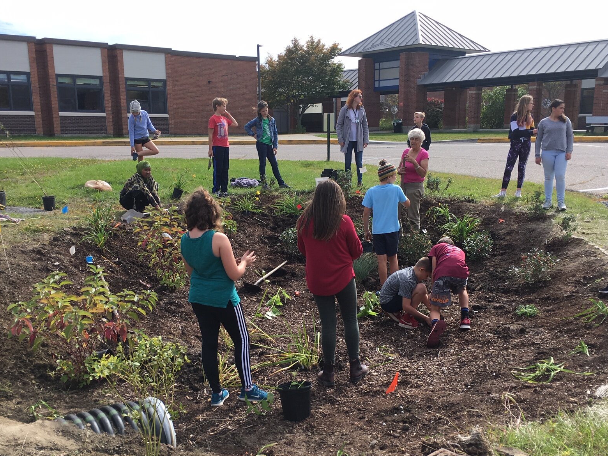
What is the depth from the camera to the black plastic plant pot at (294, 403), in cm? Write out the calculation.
Edges: (293, 381), (293, 421)
Physical span across the line of sight ≈ 30.7 cm
Span in pixels = 421 - 381 = 40 px
Focal length ≈ 580 px
Depth = focal length · physical span / span in pixels = 580 · 30.7 / 40 = 445.1 cm
